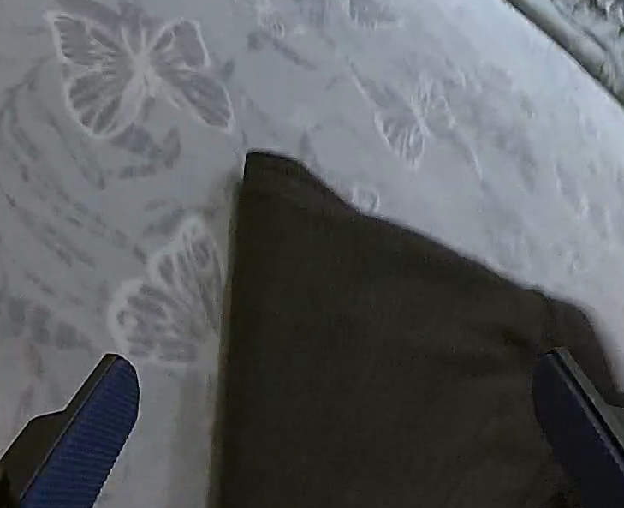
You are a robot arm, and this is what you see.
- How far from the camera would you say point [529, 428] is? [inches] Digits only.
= 11.5
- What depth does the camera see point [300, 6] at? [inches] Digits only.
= 17.6
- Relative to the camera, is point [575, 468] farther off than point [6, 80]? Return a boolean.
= false
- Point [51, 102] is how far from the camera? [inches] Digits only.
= 9.7
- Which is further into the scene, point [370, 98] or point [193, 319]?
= point [370, 98]
